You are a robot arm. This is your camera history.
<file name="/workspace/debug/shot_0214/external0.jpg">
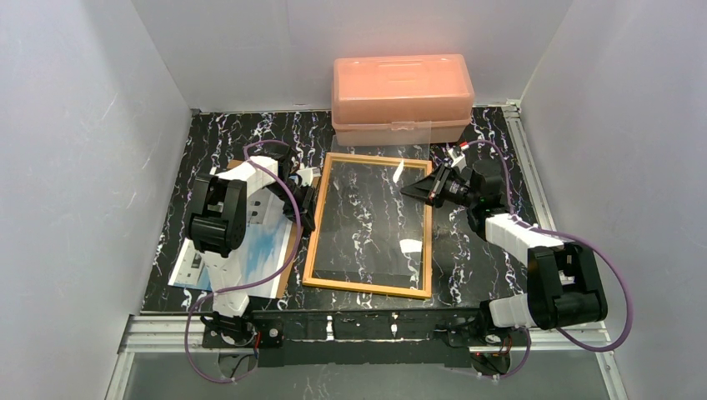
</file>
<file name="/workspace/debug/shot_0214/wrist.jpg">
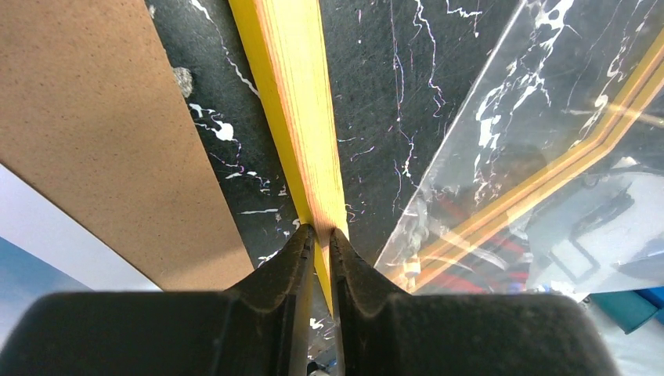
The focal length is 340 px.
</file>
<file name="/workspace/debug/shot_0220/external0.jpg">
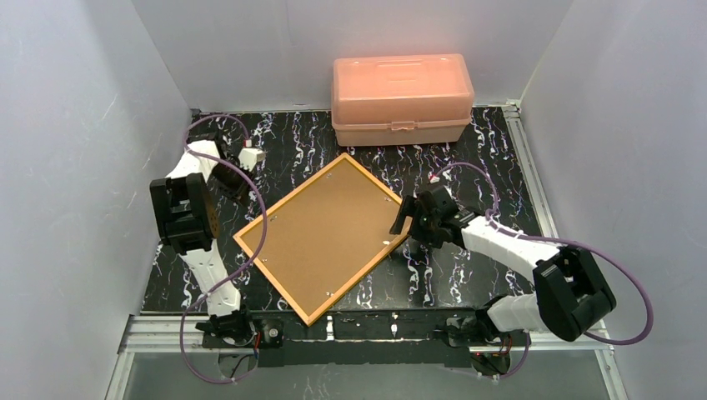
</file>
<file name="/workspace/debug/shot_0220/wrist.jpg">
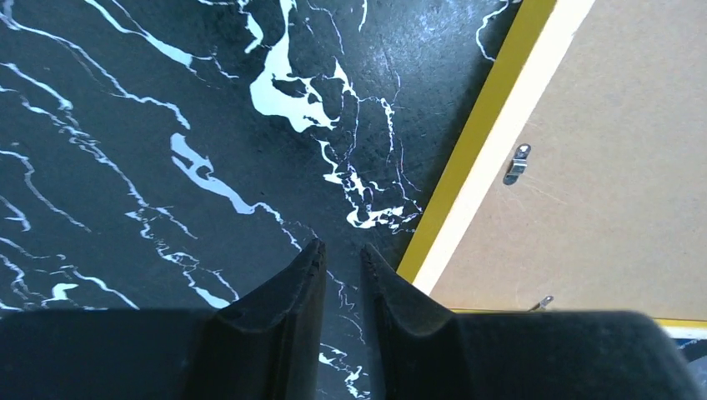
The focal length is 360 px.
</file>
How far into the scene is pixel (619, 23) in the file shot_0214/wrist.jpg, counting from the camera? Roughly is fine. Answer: 21 centimeters
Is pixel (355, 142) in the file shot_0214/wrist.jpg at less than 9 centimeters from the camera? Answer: No
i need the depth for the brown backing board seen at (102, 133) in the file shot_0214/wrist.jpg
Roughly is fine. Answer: 8 centimeters
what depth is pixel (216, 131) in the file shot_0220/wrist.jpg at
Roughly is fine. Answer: 16 centimeters
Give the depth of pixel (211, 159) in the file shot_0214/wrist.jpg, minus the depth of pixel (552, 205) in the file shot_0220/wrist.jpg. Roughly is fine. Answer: -10 centimeters
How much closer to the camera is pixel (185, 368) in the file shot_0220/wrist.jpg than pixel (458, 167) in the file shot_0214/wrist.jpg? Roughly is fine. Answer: 19 centimeters
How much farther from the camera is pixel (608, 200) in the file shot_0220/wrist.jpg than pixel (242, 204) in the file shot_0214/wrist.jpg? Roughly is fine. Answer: 8 centimeters
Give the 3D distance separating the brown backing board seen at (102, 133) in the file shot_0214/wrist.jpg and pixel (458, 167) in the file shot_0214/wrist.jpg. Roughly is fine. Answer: 20 centimeters
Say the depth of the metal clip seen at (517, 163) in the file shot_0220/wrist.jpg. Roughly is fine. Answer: 19 centimeters
